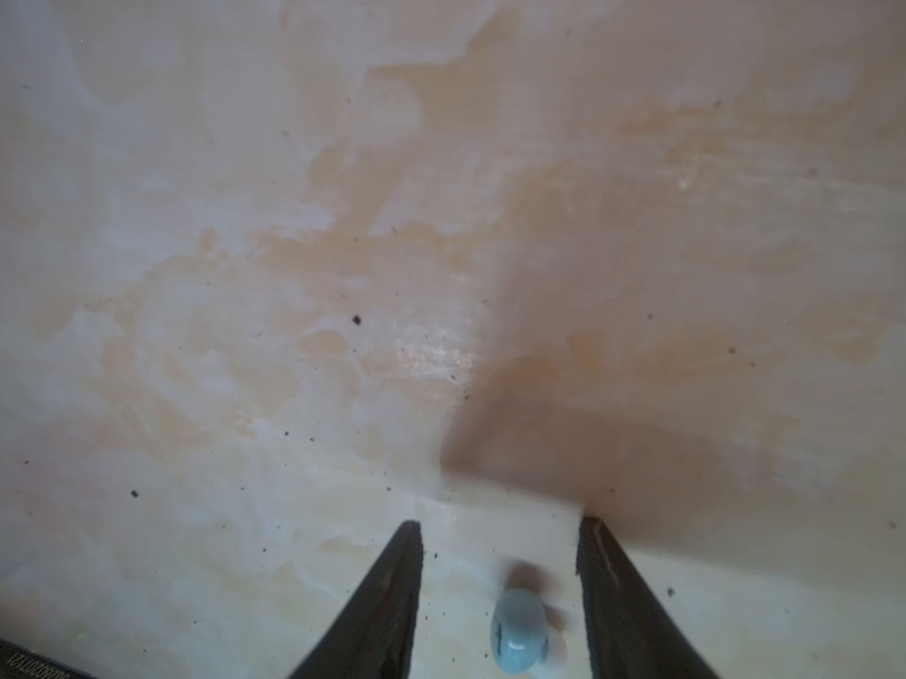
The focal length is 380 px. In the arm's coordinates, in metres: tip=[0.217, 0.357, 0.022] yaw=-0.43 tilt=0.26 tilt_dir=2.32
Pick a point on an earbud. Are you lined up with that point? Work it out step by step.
Earbud: pixel (519, 634)
Going straight down, the gripper lands at: (507, 514)
Gap right in the image ≈ 0.006 m
Gap up in the image ≈ -0.027 m
Image right, in the arm's axes = (cos(yaw), sin(yaw)) = (cos(-0.43), sin(-0.43)) = (0.909, -0.417)
Image up, in the arm's axes = (-sin(yaw), cos(yaw)) = (0.417, 0.909)
Move = gap right · image right + gap up · image up = 0.006 · (0.909, -0.417) + (-0.027) · (0.417, 0.909) = (-0.006, -0.027) m
Target = tip + move = (0.217, 0.357) + (-0.006, -0.027) = (0.211, 0.330) m
Distance to move = √((-0.006)² + (-0.027)²) = 0.028 m
Lined up (within 0.02 m)? 0.028 ≥ 0.02, so no
